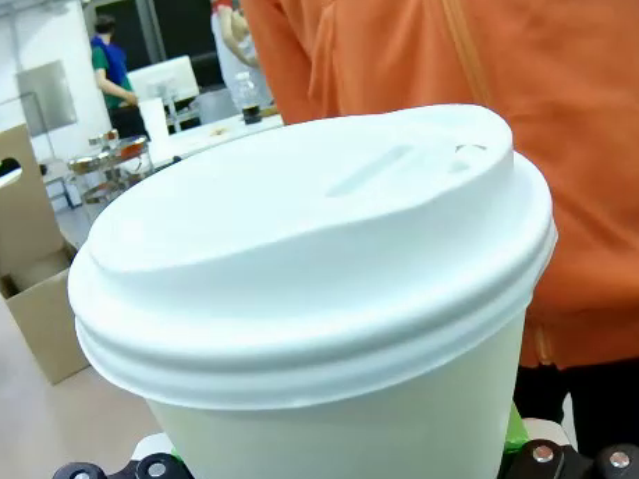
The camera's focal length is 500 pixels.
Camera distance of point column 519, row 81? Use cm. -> 22.0 centimeters, roughly.
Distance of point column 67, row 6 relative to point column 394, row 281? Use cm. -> The distance is about 676.1 centimeters.
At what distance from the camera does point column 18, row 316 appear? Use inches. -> Roughly 14.8 inches.
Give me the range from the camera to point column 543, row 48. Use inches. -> I'd say 8.3 inches.
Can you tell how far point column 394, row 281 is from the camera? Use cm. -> Looks like 6.3 centimeters.
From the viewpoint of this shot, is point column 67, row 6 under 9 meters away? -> yes
